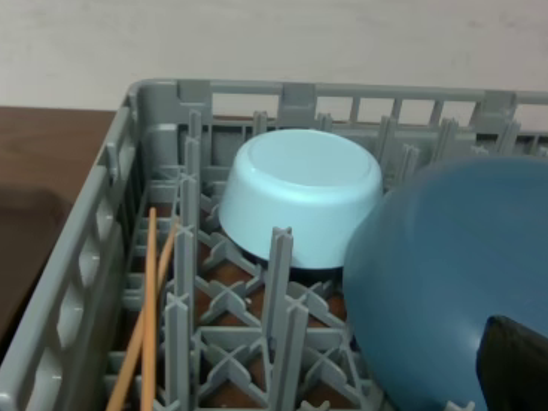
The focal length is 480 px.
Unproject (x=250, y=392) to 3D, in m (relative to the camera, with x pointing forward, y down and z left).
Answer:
(0.267, 0.101, 0.013)

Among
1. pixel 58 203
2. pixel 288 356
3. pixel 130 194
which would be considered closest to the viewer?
pixel 288 356

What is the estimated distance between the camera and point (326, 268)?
0.312 metres

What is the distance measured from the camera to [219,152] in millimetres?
463

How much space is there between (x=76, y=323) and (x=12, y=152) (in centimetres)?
33.5

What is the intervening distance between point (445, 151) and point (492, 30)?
20.7cm

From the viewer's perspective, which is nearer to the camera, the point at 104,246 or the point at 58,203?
the point at 104,246

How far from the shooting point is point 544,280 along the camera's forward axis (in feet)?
0.726

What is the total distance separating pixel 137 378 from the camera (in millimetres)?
262

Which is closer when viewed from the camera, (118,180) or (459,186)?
(459,186)

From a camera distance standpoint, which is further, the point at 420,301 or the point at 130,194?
the point at 130,194

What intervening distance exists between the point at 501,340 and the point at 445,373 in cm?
12.1

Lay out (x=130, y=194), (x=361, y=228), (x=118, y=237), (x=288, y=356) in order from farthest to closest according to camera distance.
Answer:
1. (x=130, y=194)
2. (x=118, y=237)
3. (x=361, y=228)
4. (x=288, y=356)

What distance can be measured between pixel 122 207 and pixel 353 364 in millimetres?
181

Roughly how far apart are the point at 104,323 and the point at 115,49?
393 millimetres

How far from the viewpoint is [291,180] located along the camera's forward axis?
296mm

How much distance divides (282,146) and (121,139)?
113 mm

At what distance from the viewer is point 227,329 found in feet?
0.971

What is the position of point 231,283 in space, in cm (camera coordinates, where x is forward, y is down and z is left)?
(34.3, 5.5, 3.1)

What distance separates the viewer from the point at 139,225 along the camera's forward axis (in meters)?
0.374

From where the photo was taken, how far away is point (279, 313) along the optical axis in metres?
0.283

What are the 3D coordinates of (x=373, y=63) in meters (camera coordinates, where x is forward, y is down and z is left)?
(0.591, -0.173, -0.119)

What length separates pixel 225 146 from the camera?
0.460 meters
